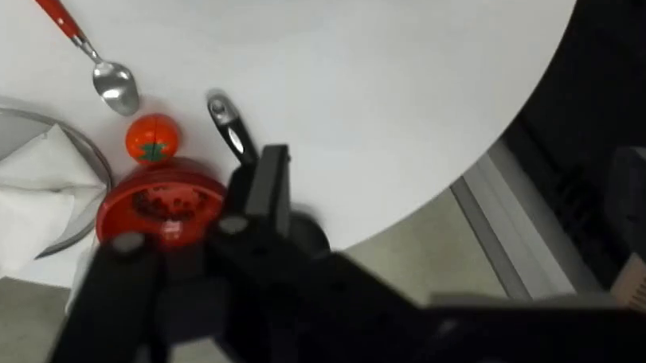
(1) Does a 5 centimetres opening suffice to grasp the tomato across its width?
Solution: no
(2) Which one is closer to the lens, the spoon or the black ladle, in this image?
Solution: the spoon
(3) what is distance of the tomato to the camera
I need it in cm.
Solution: 64.9 centimetres
